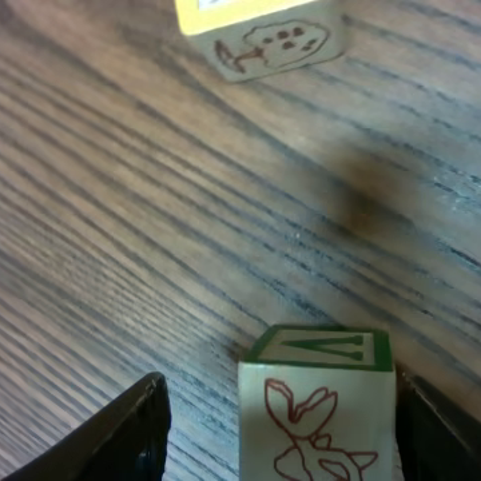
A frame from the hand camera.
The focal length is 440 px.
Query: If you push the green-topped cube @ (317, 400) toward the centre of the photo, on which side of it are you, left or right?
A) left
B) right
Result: B)
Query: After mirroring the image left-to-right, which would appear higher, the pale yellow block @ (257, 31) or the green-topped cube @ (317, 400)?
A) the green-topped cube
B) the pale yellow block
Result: B)
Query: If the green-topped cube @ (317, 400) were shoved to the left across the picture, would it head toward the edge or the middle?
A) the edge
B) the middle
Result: B)
